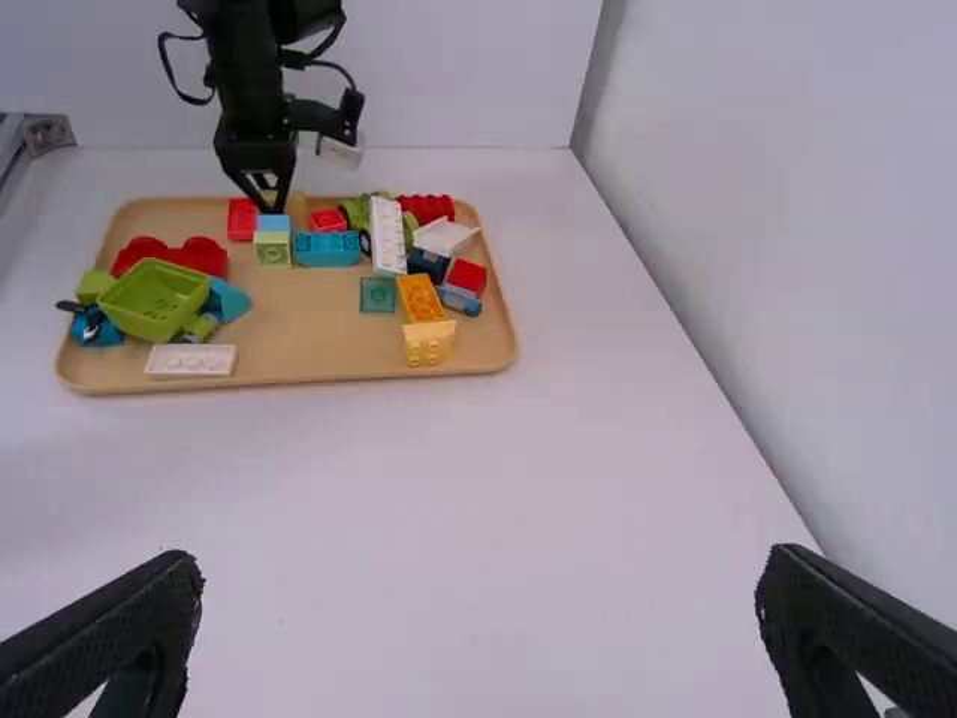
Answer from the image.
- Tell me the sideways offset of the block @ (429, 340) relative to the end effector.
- 46 millimeters left.
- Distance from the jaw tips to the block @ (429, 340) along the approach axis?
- Close to 389 millimeters.
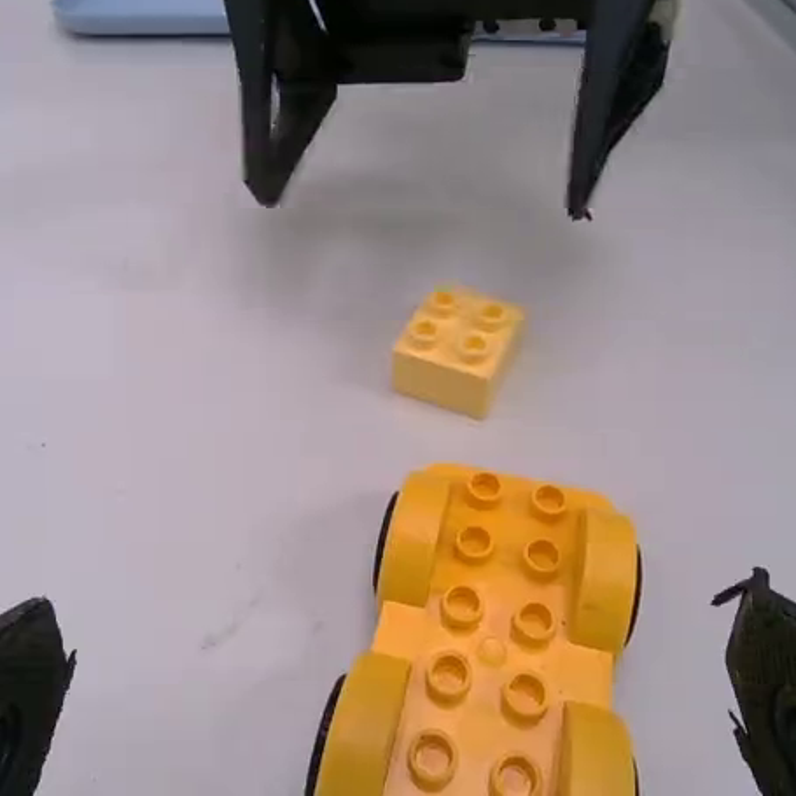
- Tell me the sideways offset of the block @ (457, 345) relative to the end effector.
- 20 millimeters right.
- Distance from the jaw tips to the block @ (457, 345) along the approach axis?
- Close to 127 millimeters.
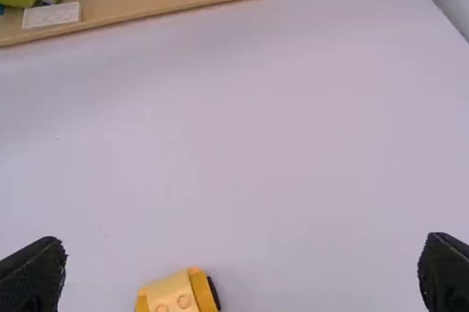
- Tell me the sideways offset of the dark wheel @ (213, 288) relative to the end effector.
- 24 millimeters left.
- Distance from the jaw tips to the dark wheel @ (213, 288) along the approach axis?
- Close to 134 millimeters.
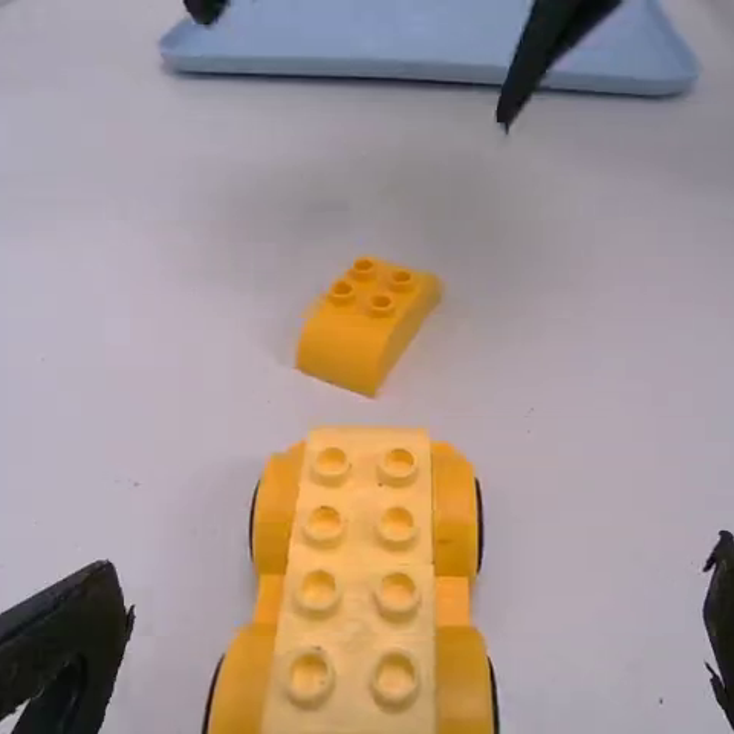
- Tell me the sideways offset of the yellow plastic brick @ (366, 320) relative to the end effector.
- 17 millimeters left.
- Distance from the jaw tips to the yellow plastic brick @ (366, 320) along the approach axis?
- Close to 129 millimeters.
